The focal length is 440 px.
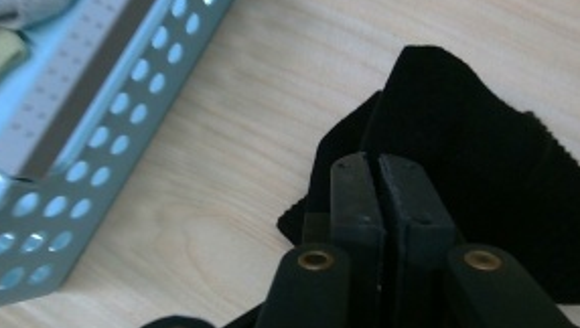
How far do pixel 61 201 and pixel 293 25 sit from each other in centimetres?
12.4

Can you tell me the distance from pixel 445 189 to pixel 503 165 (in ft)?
0.090

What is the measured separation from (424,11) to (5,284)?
205 mm

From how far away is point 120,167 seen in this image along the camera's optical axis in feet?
0.653

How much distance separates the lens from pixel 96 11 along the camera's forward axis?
0.432 ft

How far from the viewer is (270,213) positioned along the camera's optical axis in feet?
0.648

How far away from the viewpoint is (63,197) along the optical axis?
0.174m

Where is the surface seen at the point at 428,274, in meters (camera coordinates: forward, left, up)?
(0.076, -0.025, -0.020)

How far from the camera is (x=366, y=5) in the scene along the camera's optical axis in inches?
8.14

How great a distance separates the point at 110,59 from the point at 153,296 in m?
0.110

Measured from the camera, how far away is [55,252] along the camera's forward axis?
0.187 metres

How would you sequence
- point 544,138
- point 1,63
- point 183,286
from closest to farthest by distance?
point 544,138 < point 183,286 < point 1,63

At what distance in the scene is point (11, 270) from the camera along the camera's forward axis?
169mm

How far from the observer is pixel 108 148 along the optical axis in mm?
184

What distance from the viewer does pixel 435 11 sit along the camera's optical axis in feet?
0.659

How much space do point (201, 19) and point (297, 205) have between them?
0.303 ft

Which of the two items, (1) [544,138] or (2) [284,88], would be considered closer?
(1) [544,138]

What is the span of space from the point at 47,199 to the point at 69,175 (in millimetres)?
11

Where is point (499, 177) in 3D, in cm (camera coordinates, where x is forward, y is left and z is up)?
(17.7, -8.8, -0.6)

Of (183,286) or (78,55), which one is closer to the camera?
(78,55)

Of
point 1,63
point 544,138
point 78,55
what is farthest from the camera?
point 1,63

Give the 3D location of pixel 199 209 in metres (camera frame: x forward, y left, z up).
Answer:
(0.203, 0.040, -0.021)
